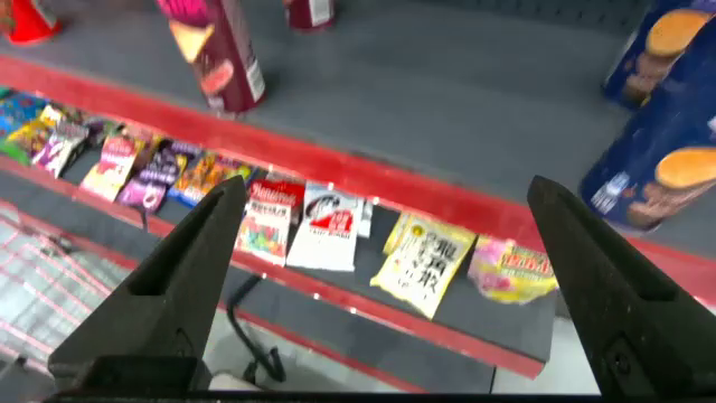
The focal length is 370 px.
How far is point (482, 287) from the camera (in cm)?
68.2
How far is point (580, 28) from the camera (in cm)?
45.2
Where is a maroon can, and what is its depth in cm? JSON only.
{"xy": [207, 22], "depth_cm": 29.0}
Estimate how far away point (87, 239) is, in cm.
127.8
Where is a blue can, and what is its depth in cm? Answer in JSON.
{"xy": [652, 172], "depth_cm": 24.0}
